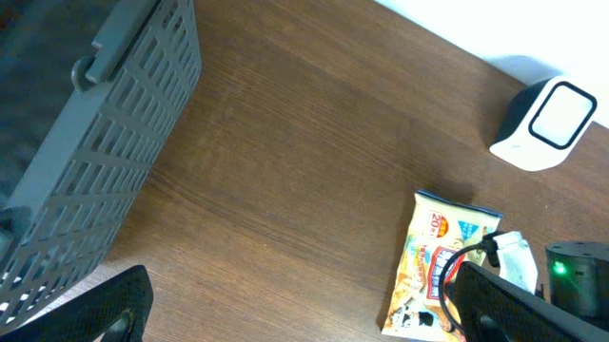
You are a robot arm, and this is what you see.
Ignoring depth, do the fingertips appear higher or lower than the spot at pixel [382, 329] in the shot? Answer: higher
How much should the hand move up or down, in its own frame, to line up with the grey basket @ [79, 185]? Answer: down: 4.2cm
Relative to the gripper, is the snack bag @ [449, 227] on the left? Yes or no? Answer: no
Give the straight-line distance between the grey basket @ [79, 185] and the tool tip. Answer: 22.8cm
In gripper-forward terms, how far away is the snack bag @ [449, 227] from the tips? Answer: 30.1cm
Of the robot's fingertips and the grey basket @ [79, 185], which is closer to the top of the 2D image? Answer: the grey basket @ [79, 185]
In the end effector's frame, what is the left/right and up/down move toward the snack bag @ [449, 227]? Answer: right: 21.1cm / down: 20.1cm
